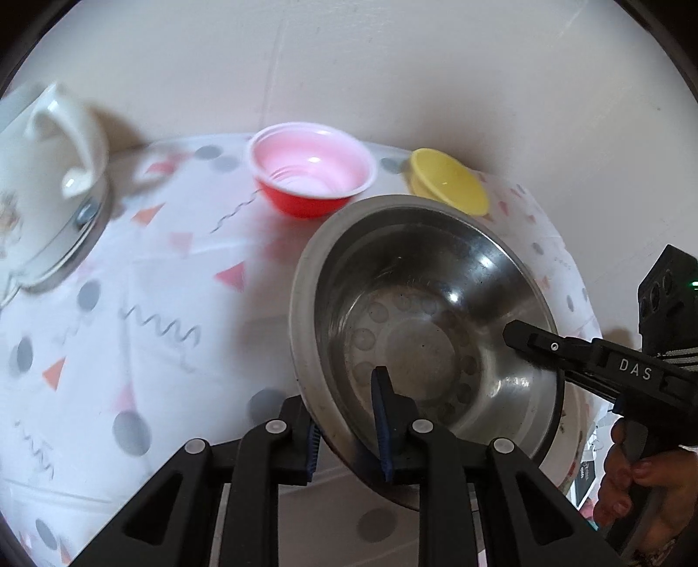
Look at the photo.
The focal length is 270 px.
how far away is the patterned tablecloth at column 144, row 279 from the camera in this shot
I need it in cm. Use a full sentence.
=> Measured from the camera, the patterned tablecloth at column 144, row 279 is 16.7 centimeters away.
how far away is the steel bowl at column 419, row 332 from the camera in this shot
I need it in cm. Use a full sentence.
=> Measured from the camera, the steel bowl at column 419, row 332 is 16.5 centimeters away.
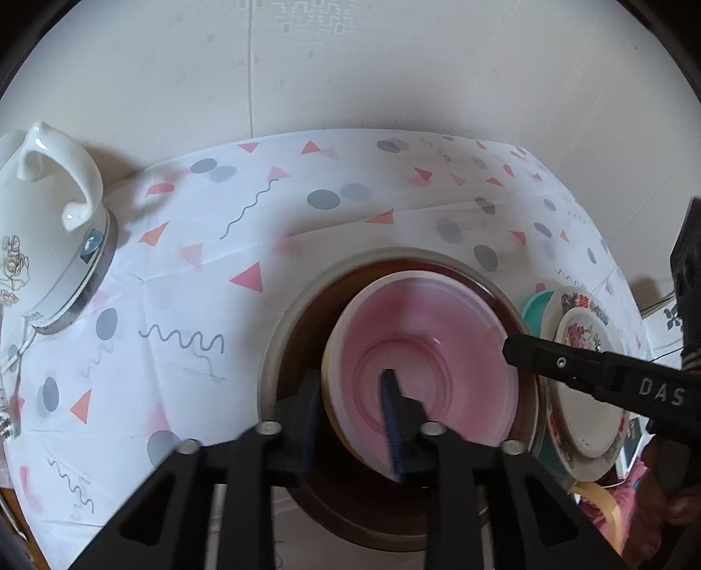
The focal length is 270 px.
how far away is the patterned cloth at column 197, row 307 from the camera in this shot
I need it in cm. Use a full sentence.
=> Measured from the camera, the patterned cloth at column 197, row 307 is 17.8 centimeters away.
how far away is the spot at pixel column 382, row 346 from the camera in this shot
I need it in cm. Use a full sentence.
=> Measured from the camera, the spot at pixel column 382, row 346 is 17.0 centimeters away.
